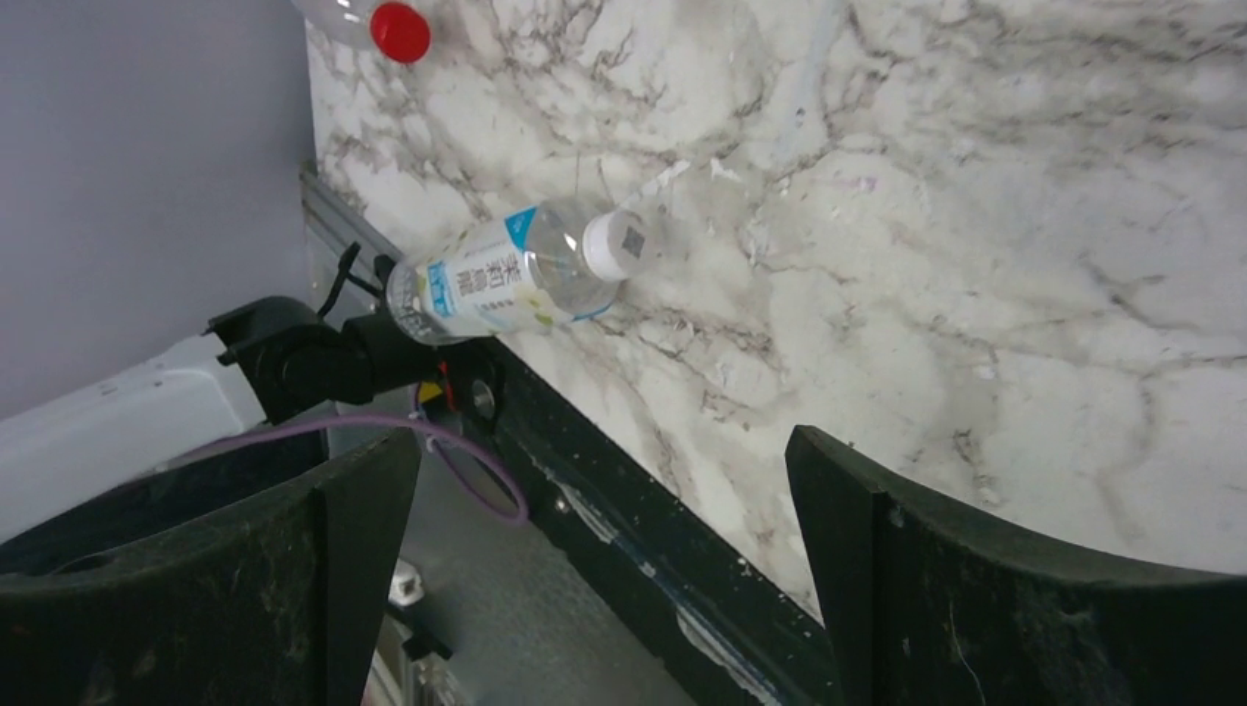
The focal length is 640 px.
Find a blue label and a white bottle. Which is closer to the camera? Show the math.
Blue label: at (438, 290), depth ≈ 36.1 cm
White bottle: at (530, 272), depth ≈ 29.4 cm
Depths: 29.4 < 36.1
Answer: white bottle
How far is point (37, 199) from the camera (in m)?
0.54
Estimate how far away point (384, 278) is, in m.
0.56
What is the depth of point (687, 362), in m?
0.32
